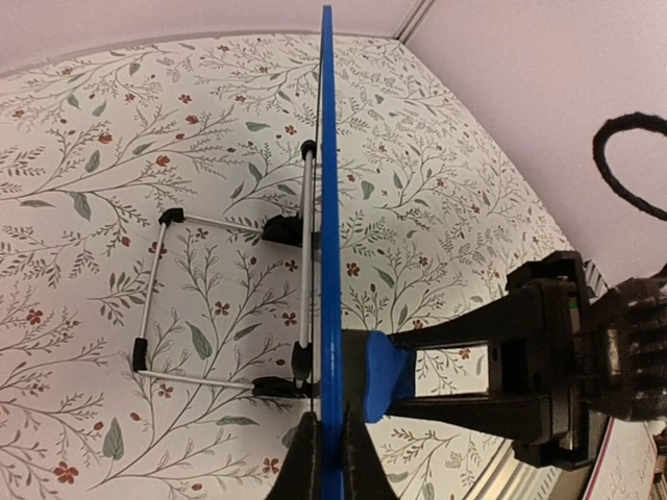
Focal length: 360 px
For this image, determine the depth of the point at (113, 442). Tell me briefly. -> Somewhere near 20.3 centimetres.
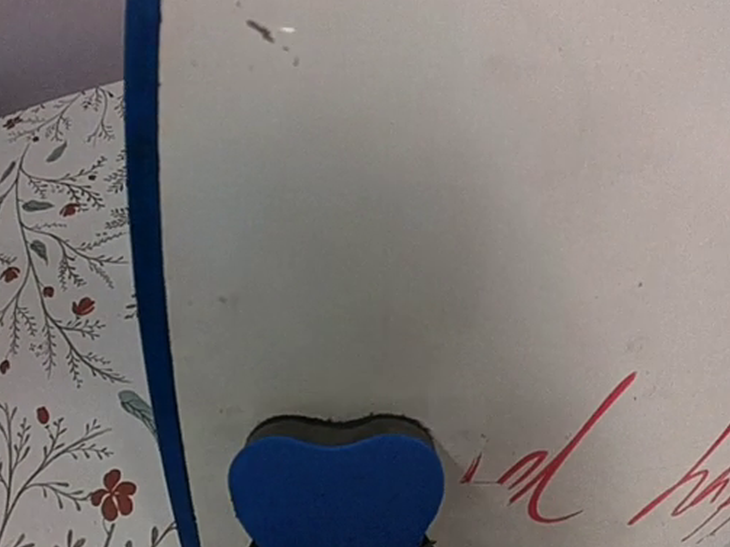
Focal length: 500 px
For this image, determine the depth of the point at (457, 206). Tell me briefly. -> Somewhere near 7.9 centimetres.
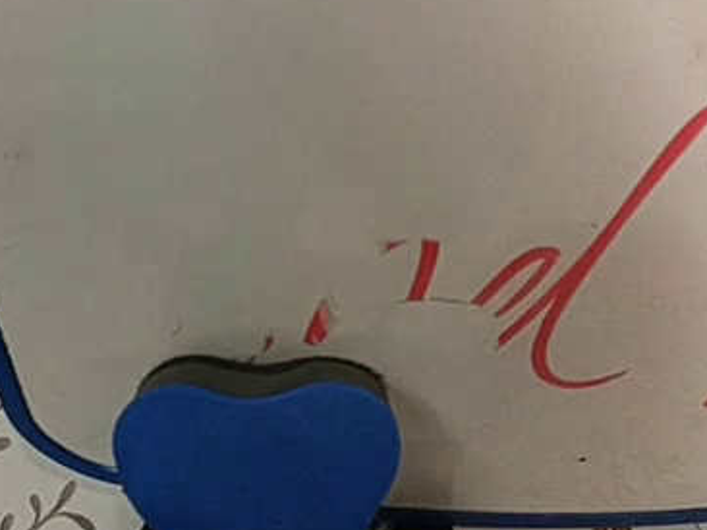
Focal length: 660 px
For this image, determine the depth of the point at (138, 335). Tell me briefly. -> Somewhere near 9.6 centimetres.
